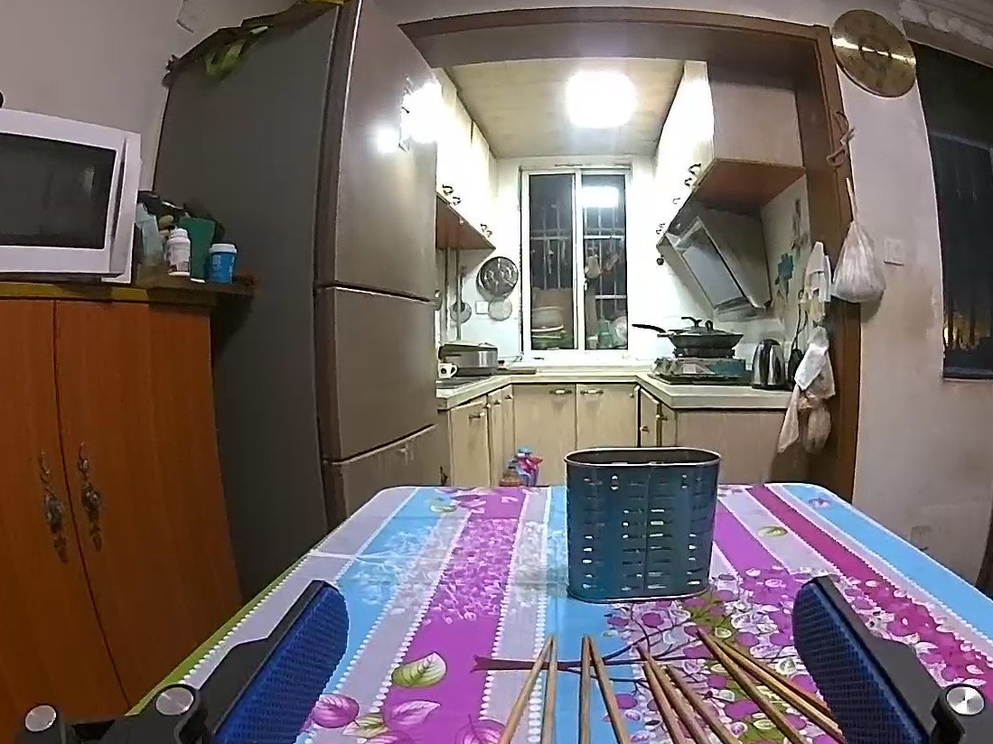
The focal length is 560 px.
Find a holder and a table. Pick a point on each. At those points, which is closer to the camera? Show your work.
Holder: at (642, 525), depth ≈ 51.7 cm
Table: at (932, 601), depth ≈ 46.5 cm
Compare the depths: 46.5 < 51.7
Closer: table
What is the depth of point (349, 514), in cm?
105.7
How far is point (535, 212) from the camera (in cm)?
380.3
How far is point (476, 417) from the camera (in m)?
2.378
